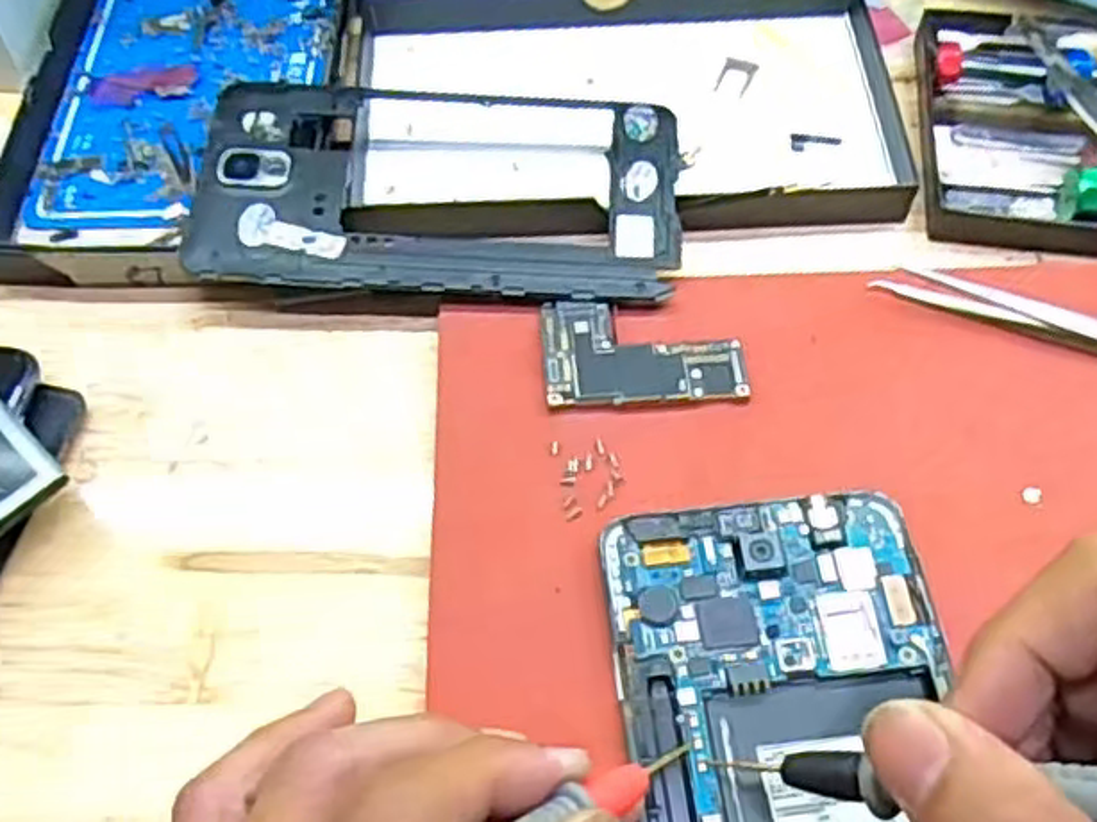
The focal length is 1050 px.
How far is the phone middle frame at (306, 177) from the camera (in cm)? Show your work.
Edge pixels: (194, 190), (680, 219)
Physical size ≈ 15.0 cm
Size in pixels = √((680 − 194)² + (219 − 190)²) = 487 px
Depth = focal length × physical size ÷ size in pixels = 1050 × 15.0 ÷ 487 = 32.3 cm
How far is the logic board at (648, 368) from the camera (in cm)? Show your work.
Edge pixels: (542, 356), (743, 352)
Physical size ≈ 5.7 cm
Size in pixels = √((743 − 542)² + (356 − 352)²) = 201 px
Depth = focal length × physical size ÷ size in pixels = 1050 × 5.7 ÷ 201 = 29.8 cm
